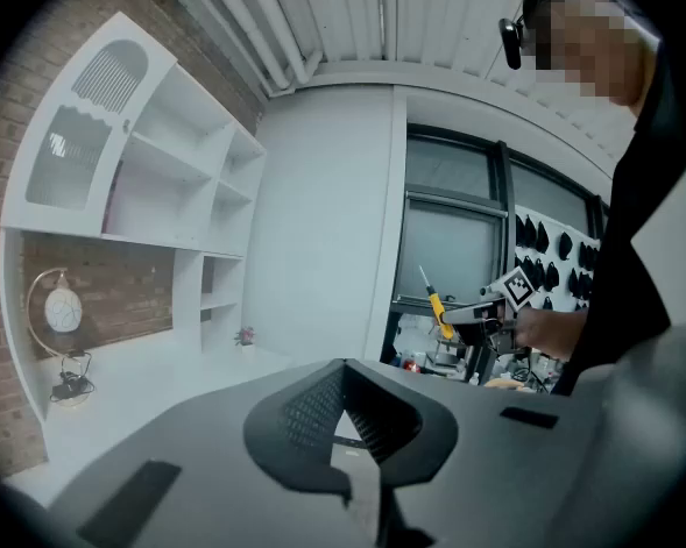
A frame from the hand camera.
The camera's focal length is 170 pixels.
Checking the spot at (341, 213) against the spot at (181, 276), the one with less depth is the spot at (181, 276).
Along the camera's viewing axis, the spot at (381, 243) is ninety-six centimetres out.
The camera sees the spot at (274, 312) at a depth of one hundred six centimetres.
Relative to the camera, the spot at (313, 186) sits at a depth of one hundred two centimetres.
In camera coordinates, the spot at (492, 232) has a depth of one hundred sixteen centimetres.
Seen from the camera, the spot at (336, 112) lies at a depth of one hundred centimetres.
